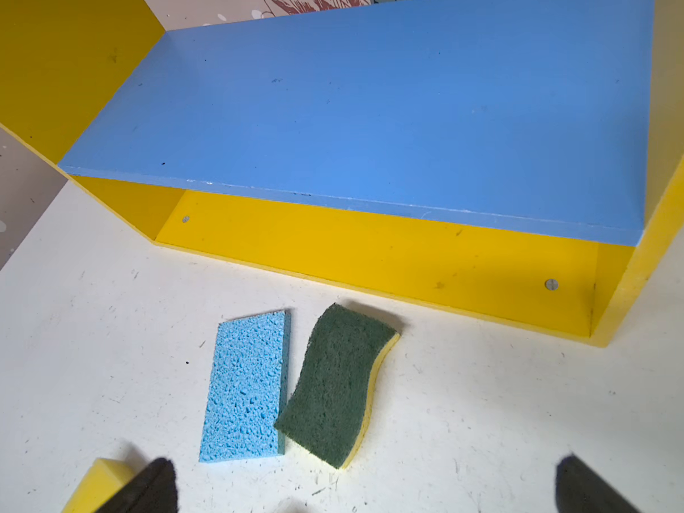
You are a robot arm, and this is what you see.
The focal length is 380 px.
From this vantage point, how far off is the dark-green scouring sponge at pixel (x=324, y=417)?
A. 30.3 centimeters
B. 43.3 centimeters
A
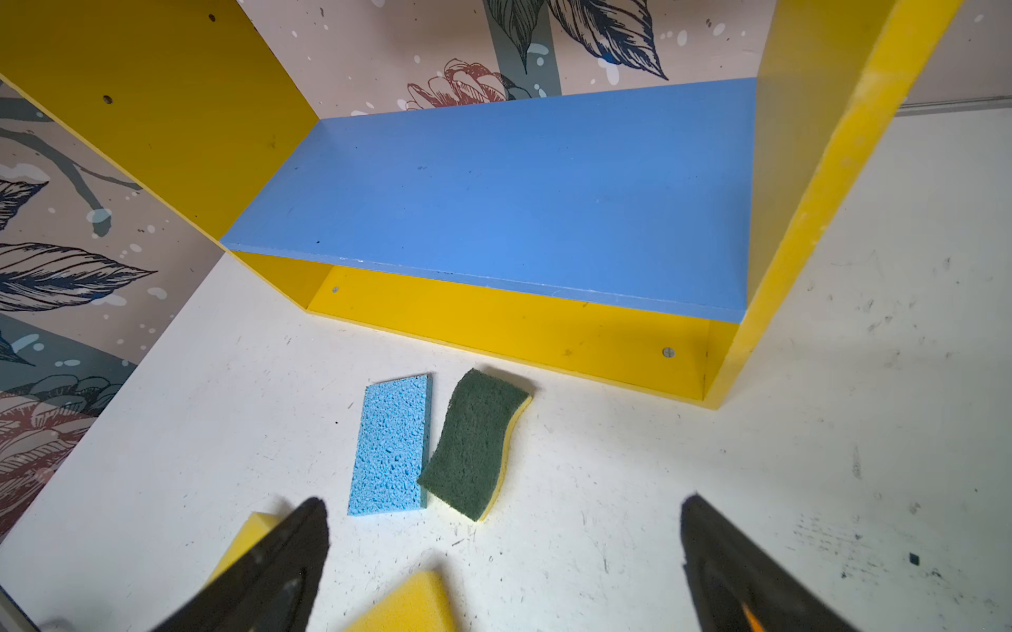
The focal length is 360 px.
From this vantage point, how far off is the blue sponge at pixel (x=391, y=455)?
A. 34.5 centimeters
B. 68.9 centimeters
A
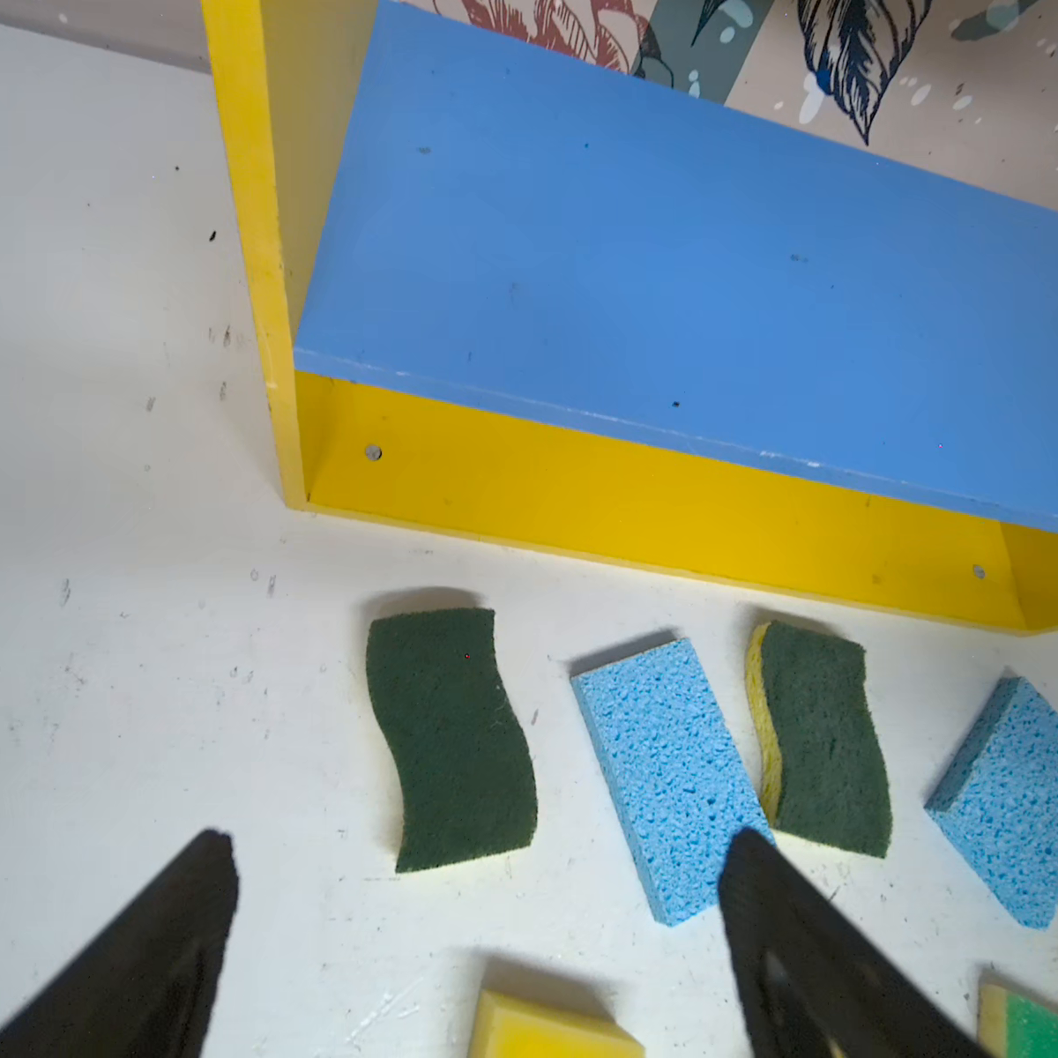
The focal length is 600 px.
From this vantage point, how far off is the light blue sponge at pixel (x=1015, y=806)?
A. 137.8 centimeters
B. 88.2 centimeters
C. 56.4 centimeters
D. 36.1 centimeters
D
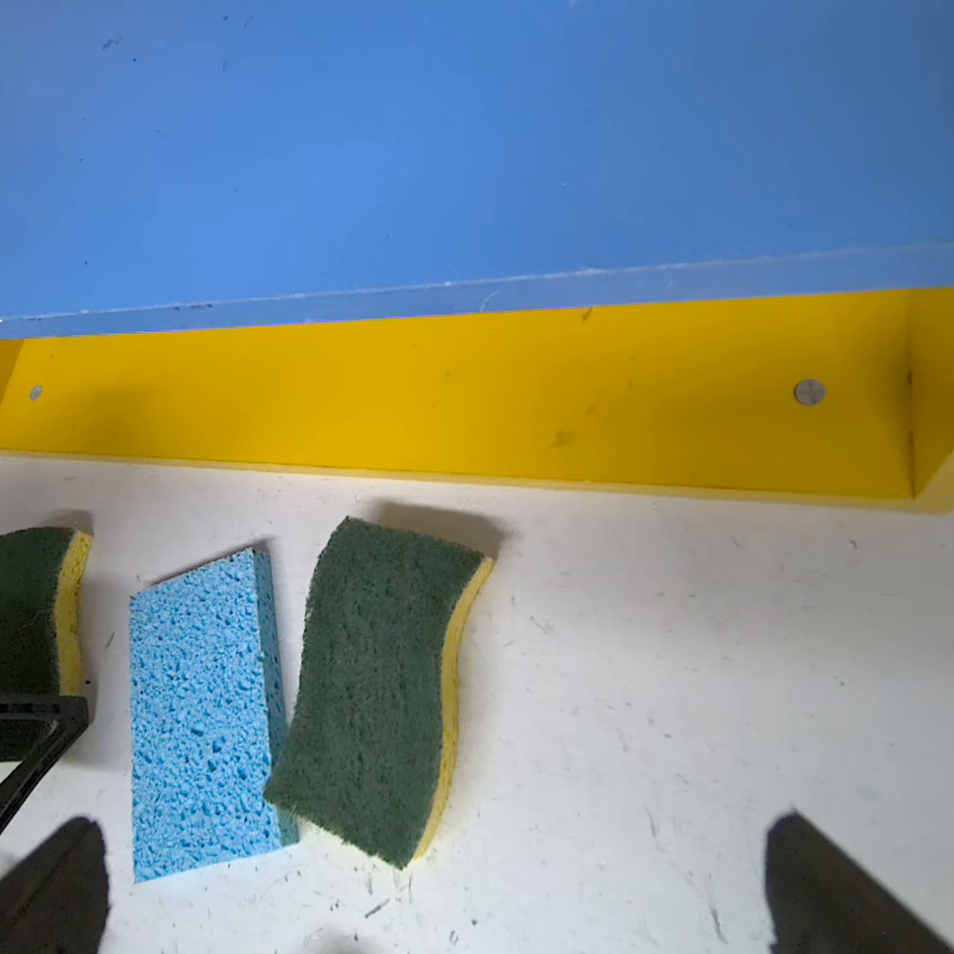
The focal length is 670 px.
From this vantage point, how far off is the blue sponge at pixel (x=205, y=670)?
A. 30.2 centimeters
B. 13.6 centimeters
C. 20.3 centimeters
A
